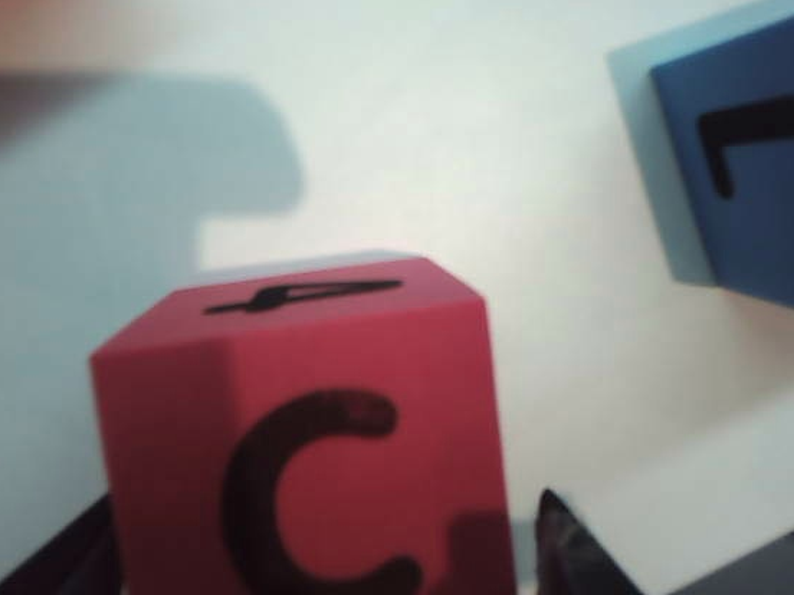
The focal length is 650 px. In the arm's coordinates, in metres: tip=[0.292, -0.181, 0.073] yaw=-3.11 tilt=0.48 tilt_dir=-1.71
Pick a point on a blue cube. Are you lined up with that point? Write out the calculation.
Blue cube: at (753, 105)
Where the gripper would land: (332, 513)
Gap right in the picture: about 0.068 m
Gap up in the picture: about 0.064 m
Picture right, in the arm's axes = (cos(yaw), sin(yaw)) = (cos(-3.11), sin(-3.11)) = (-1.000, -0.032)
Picture up, in the arm's axes = (-sin(yaw), cos(yaw)) = (0.032, -1.000)
Move = gap right * picture right + gap up * picture up = 0.068 * (-1.000, -0.032) + 0.064 * (0.032, -1.000) = (-0.066, -0.066) m
Goal = tip + move = (0.292, -0.181) + (-0.066, -0.066) = (0.226, -0.247) m
Length of the move = sqrt((-0.066)^2 + (-0.066)^2) = 0.093 m
Lined up (within 0.02 m)? 0.093 >= 0.02, so no
